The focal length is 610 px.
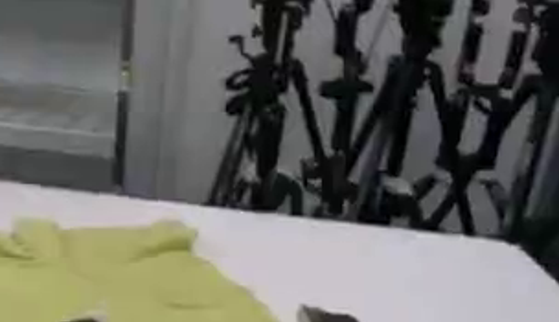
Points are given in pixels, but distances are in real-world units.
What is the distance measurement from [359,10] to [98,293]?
34.20 inches

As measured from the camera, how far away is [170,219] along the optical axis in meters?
0.55

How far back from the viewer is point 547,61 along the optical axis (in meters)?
1.25

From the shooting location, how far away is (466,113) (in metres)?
1.33

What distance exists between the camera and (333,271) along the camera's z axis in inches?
20.21

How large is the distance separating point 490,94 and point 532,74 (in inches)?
4.20

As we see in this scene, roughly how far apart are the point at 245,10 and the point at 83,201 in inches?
41.90

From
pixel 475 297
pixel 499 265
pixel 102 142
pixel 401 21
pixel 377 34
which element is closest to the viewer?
pixel 475 297

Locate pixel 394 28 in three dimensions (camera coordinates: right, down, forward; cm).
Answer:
(26.4, -30.9, 151.0)

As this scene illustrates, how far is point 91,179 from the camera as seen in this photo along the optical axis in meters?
1.39

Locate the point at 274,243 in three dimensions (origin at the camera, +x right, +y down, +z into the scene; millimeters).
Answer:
(-6, 75, 552)

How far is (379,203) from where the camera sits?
49.48 inches

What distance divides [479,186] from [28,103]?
42.78 inches

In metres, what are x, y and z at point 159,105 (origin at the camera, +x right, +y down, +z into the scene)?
(-0.293, -0.132, 1.459)

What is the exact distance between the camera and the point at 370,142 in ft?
4.25

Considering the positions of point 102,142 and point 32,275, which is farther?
point 102,142

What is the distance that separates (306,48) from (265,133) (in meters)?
0.56

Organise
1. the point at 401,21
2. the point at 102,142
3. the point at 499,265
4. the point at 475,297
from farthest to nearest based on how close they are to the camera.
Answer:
the point at 401,21 → the point at 102,142 → the point at 499,265 → the point at 475,297

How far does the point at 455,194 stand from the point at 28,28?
1007 mm

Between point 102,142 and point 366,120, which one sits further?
point 366,120

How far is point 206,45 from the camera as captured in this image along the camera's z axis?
1542mm

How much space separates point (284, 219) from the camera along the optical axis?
61.2 centimetres

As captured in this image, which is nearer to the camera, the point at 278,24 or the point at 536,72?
the point at 278,24
